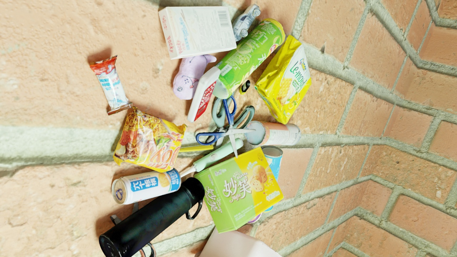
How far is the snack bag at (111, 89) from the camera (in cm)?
53.4
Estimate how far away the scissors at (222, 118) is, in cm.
82.0
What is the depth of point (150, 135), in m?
0.599
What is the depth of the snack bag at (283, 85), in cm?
87.5
